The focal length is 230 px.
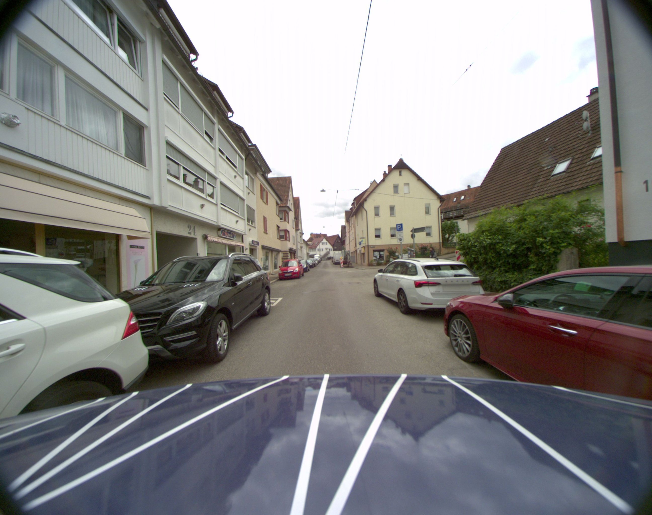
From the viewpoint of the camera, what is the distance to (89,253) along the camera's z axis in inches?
277

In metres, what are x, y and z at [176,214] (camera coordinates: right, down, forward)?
(-5.50, -1.67, 8.36)

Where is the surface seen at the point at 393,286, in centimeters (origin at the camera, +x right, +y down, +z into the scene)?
(190, 75, 657)

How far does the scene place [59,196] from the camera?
4.92m

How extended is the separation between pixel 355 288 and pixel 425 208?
2396 centimetres

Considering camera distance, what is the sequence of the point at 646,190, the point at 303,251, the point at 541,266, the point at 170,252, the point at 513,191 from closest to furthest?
the point at 646,190, the point at 541,266, the point at 170,252, the point at 513,191, the point at 303,251

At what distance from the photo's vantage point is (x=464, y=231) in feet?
133

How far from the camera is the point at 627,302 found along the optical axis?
165 cm

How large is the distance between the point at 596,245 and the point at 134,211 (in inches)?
500

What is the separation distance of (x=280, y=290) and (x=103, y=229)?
8370 mm

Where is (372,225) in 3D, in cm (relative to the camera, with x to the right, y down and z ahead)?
(620, -470, 3112)

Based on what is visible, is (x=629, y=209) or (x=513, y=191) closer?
(x=629, y=209)

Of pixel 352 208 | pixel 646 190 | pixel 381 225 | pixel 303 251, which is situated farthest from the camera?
pixel 303 251

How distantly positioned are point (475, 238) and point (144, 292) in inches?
370

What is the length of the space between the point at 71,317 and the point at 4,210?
11.7ft

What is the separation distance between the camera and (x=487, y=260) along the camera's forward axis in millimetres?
7906

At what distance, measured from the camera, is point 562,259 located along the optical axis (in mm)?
5464

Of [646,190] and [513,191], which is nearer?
[646,190]

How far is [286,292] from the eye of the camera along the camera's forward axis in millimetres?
11363

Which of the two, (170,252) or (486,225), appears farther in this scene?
(170,252)

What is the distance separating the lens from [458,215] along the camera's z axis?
1680 inches

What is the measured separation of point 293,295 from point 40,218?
7.78m

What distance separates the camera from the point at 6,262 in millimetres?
7021
